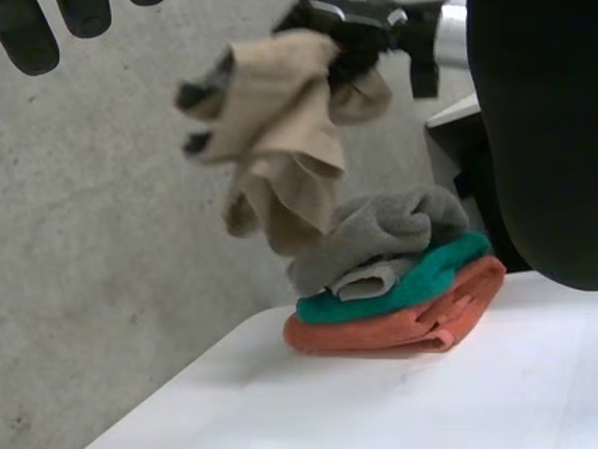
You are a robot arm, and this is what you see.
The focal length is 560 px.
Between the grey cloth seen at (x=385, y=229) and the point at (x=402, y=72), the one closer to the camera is the grey cloth seen at (x=385, y=229).
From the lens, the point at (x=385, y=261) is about 60 cm away.
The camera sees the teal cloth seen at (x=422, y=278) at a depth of 59 cm.
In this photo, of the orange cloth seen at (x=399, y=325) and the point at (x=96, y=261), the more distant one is the point at (x=96, y=261).
